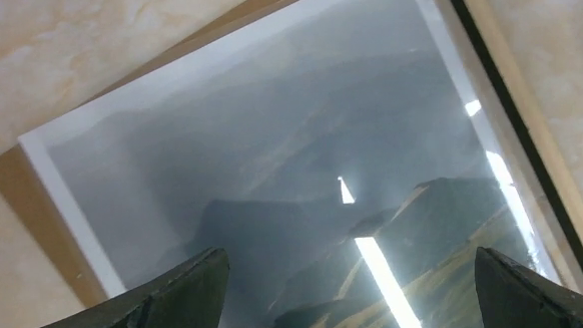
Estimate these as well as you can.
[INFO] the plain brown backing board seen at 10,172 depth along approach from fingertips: 12.0 cm
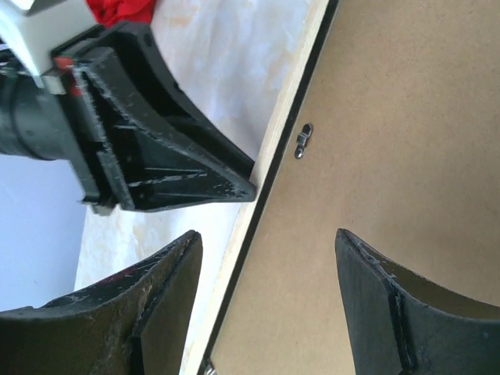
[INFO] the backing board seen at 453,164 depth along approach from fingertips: 3.0 cm
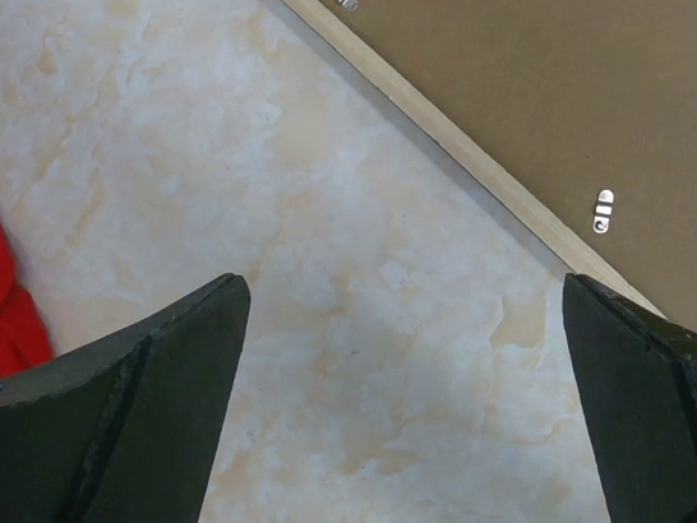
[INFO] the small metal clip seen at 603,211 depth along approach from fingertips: 11.5 cm
